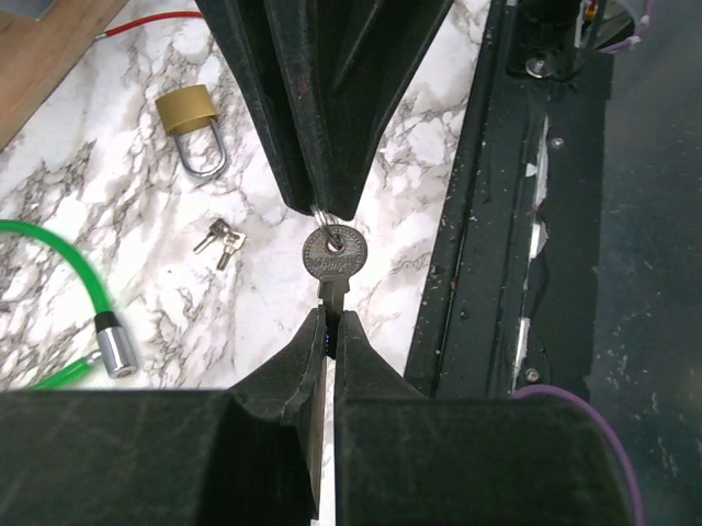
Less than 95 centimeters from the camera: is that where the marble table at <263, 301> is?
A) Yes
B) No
A
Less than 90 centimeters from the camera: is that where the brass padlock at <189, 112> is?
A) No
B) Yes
B
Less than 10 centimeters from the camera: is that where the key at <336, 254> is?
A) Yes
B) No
B
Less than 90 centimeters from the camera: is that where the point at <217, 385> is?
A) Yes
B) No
A
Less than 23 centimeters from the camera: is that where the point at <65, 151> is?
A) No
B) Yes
A
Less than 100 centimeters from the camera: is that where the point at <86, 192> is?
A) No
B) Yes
B
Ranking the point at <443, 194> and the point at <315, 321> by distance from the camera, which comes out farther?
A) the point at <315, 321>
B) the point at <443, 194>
B
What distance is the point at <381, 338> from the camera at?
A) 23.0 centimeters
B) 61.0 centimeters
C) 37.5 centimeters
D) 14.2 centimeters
C
